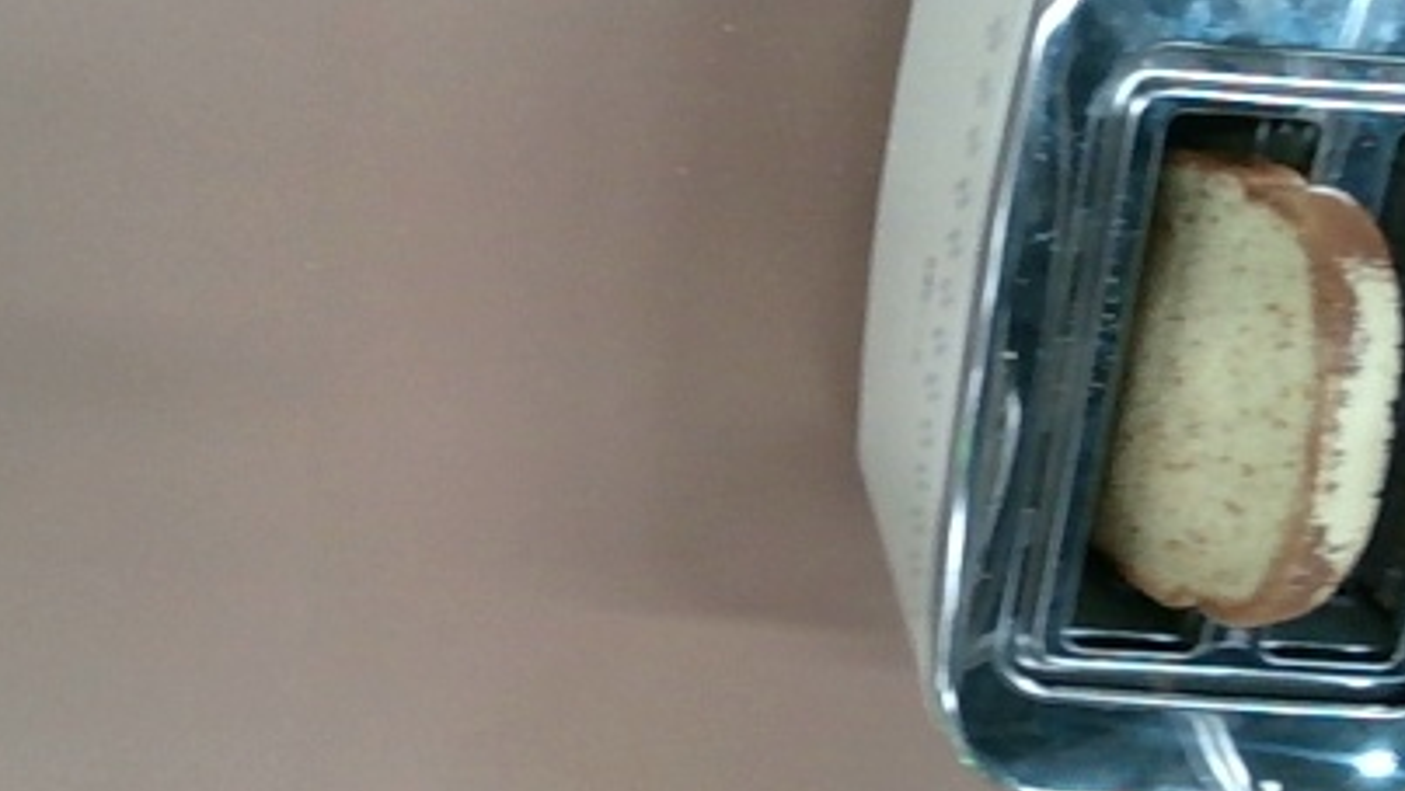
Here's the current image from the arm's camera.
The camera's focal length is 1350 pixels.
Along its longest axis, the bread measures 4.0 inches.
